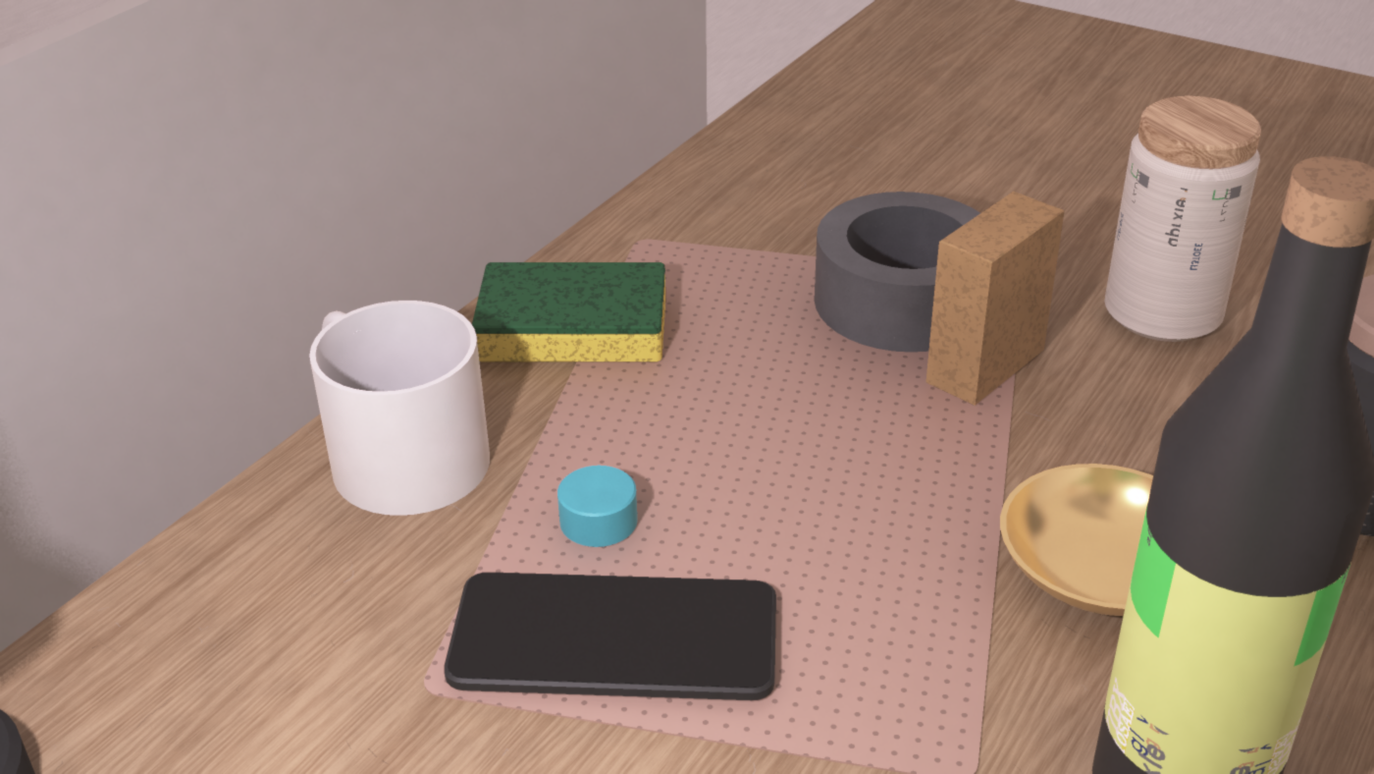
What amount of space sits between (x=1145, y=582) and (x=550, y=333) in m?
0.433

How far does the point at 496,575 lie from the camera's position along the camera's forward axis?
78.7 centimetres

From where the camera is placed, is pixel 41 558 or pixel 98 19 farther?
pixel 41 558

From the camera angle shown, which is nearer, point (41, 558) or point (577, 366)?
point (577, 366)

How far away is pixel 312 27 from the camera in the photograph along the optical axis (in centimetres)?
112.6

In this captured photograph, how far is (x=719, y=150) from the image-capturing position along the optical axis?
45.99 inches

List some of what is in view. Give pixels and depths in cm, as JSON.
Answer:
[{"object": "bowl", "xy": [1079, 532], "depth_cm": 81.4}, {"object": "phone", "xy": [614, 636], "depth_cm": 75.1}]

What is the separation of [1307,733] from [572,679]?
0.336 m

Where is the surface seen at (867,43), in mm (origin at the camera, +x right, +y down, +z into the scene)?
(152, -290, 1319)

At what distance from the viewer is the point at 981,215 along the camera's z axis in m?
0.889

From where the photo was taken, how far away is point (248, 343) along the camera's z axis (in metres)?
1.171

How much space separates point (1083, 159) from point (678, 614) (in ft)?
1.838

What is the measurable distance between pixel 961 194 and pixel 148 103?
55.6 cm

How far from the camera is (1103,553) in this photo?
801 mm

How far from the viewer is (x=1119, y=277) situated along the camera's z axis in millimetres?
955

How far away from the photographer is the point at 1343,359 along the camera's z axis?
0.538m

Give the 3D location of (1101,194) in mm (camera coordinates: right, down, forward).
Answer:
(294, -136, 1107)

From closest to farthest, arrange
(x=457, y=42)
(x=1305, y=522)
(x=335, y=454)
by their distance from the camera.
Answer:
(x=1305, y=522) → (x=335, y=454) → (x=457, y=42)
